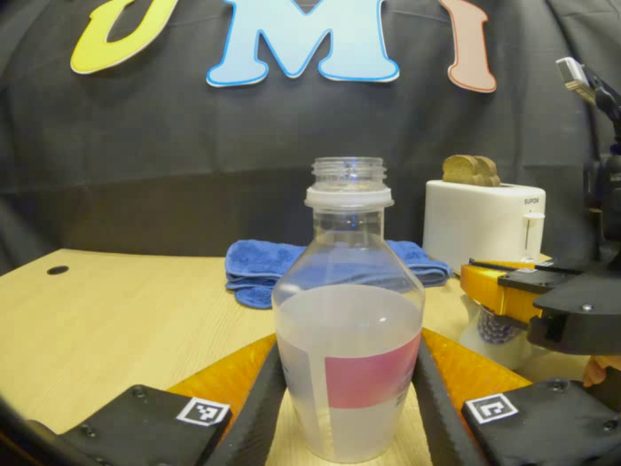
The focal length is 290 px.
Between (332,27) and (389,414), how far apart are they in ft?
2.10

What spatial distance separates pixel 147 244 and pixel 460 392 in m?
0.61

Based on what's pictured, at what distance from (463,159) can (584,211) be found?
0.32m

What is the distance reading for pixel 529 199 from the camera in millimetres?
316

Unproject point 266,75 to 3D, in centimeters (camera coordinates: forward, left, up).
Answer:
(44.1, 8.9, 32.4)

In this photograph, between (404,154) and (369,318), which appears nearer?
(369,318)

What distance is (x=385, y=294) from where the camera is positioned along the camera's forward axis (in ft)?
0.31

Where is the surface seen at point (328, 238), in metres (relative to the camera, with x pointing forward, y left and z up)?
(0.102, -0.006, -0.002)

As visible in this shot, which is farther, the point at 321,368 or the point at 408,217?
the point at 408,217

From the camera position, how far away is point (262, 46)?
431 mm

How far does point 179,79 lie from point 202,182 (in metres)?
0.25

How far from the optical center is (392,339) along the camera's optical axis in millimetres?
93

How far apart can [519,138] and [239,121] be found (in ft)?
1.80

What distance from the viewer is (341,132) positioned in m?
0.48

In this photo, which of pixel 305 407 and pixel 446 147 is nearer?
pixel 305 407

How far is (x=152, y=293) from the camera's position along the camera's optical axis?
1.339 ft

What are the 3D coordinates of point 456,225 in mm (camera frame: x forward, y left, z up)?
(400, -227, 11)

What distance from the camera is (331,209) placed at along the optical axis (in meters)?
0.10

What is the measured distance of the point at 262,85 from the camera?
0.45 m

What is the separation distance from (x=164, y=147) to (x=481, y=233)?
576 mm

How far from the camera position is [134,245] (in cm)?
53.4
